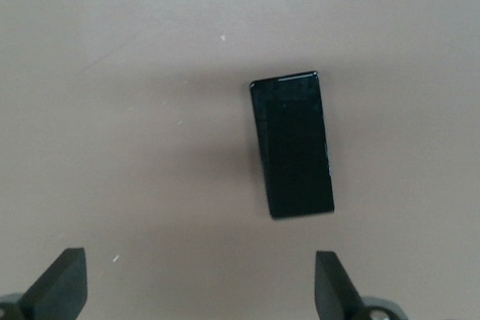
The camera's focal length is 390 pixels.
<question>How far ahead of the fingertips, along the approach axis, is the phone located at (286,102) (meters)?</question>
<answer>That'd be 0.24 meters.</answer>
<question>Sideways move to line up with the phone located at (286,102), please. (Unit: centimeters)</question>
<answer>My estimate is 7 centimeters right.</answer>
